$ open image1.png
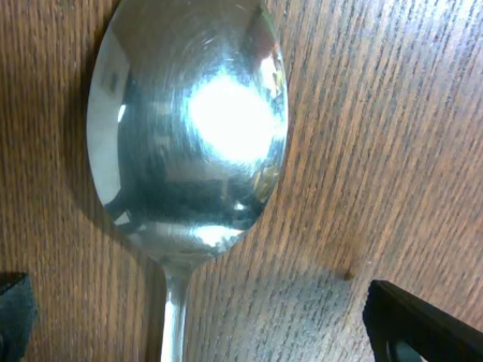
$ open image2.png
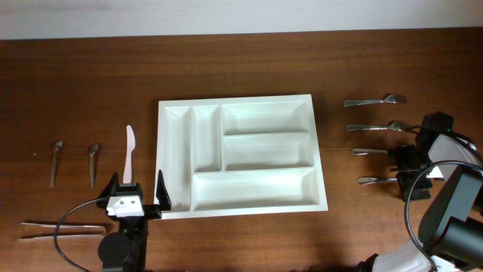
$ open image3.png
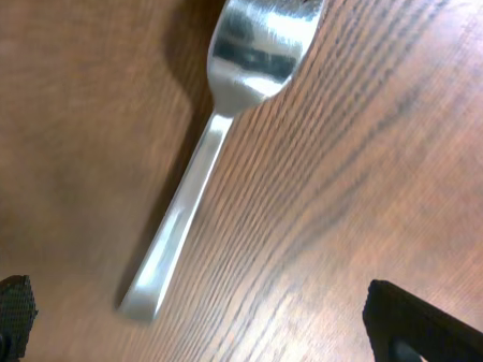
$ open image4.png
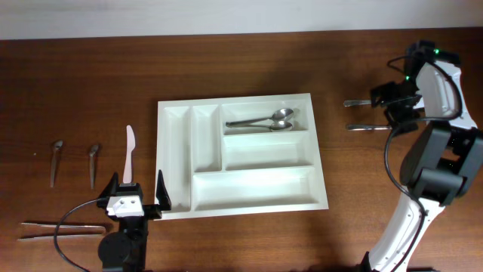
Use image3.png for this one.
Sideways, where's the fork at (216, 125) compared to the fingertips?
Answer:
right: 7 mm
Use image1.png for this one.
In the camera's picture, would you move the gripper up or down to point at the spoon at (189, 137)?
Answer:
up
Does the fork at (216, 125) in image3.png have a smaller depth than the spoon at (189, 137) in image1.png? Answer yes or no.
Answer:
no
